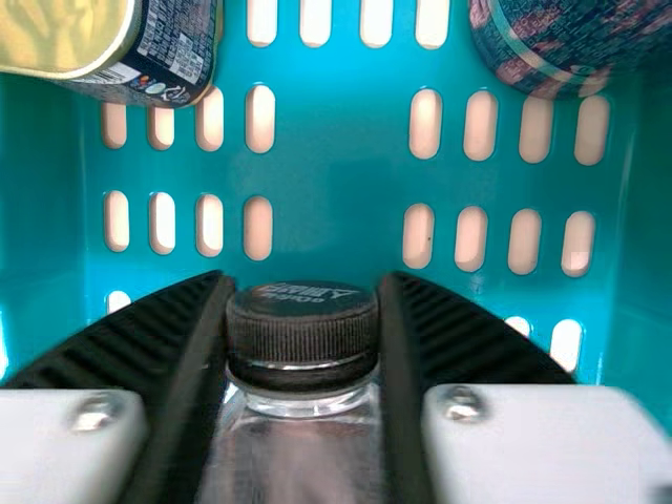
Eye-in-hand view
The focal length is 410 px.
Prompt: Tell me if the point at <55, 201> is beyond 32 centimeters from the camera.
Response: no

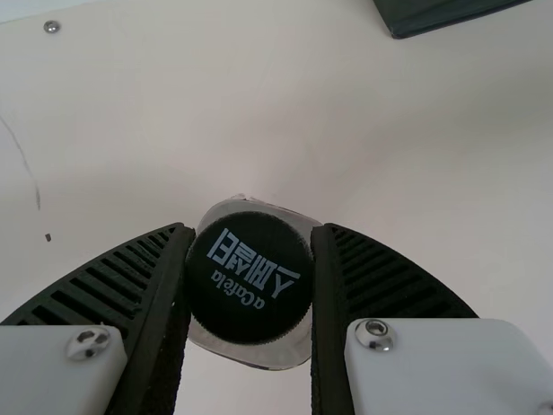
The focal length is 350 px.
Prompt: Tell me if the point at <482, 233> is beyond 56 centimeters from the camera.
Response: no

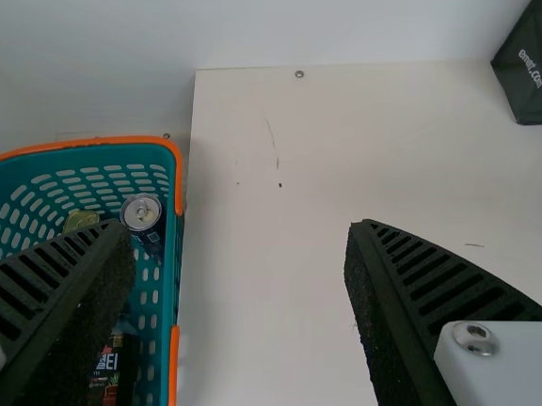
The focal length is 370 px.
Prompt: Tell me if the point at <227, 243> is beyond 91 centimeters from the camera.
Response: no

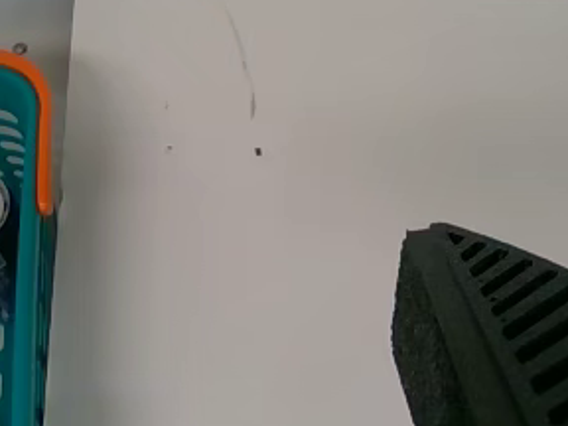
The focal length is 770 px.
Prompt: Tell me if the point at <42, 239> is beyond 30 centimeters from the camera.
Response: yes

